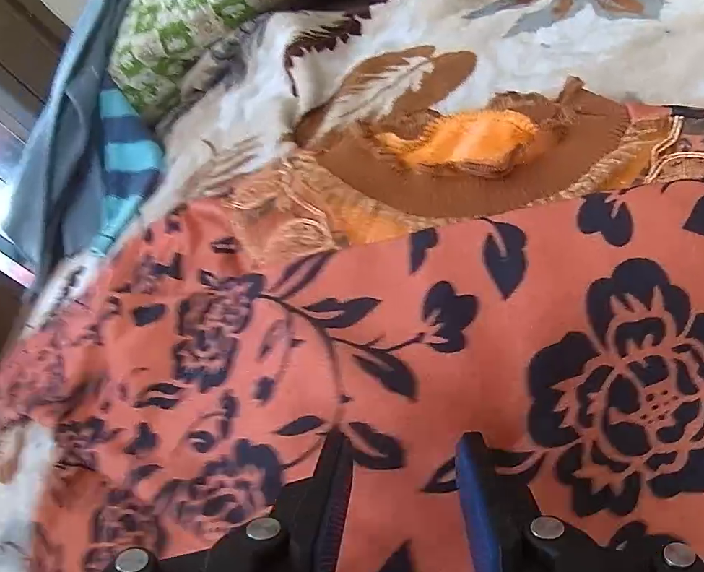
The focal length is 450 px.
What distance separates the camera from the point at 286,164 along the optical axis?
251 mm

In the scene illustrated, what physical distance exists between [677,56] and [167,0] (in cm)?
50.3

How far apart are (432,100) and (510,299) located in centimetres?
16.7

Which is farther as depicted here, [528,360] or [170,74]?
[170,74]

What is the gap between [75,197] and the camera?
20.02 inches

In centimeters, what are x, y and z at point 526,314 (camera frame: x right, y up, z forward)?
(5.6, -0.9, 13.4)

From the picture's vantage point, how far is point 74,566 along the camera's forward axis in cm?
18.5

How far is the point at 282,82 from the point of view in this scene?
379 mm

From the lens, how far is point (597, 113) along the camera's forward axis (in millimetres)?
169

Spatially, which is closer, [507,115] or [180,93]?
[507,115]

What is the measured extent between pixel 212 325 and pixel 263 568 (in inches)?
6.50

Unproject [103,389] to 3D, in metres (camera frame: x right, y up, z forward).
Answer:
(-0.154, -0.059, 0.236)

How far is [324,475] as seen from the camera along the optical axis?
0.306ft

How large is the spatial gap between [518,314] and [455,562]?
0.080 meters

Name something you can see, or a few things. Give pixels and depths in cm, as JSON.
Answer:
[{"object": "blanket", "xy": [644, 14], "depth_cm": 20.2}]

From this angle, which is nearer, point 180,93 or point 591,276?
point 591,276

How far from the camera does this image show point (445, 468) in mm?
126

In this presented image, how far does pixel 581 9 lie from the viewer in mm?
237
